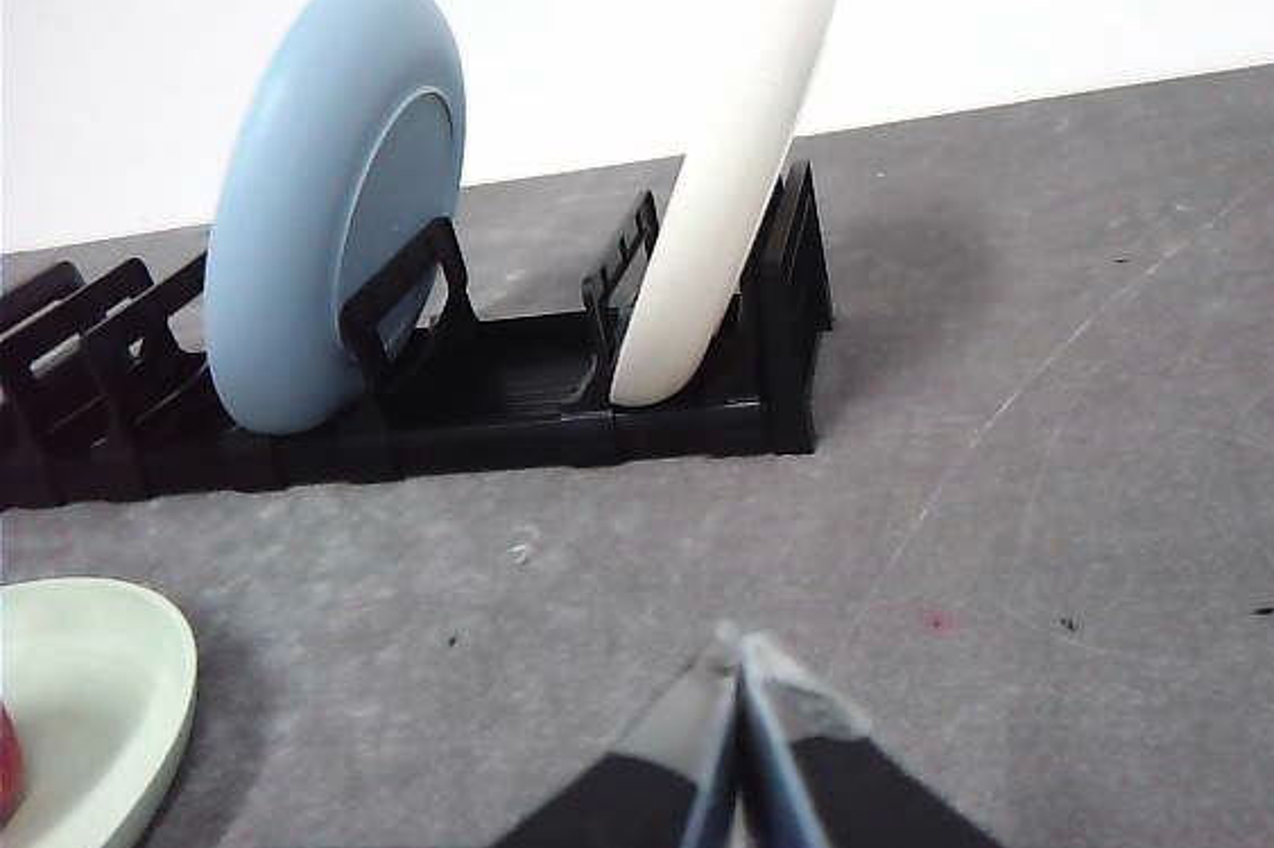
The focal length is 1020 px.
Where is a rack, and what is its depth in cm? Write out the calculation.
Position in the image: (114, 414)
Edge pixels: (404, 246), (420, 474)
Apparent size = sqrt((420 - 404)^2 + (474 - 246)^2) = 229 px
Real size ≈ 9.6 cm
Distance = focal length * real size / apparent size = 1020 * 9.6 / 229 = 42.8 cm
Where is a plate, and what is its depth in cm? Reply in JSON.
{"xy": [349, 143], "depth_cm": 34.4}
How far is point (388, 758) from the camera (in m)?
0.302
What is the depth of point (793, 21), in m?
0.295
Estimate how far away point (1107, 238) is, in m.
0.504
